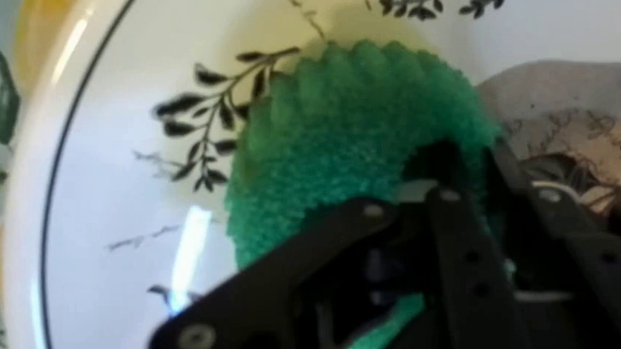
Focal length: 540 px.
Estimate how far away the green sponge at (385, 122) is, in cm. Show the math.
True size ~ 7.5 cm
Endpoints: (232, 173), (476, 93)
Size in pixels = sqrt((476 - 232)**2 + (173 - 93)**2) = 257 px
Distance from the camera = focal length * true size / size in pixels = 540 * 7.5 / 257 = 15.8 cm
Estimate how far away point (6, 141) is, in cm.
22.1
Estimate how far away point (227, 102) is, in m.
0.177
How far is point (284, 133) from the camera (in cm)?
14.8
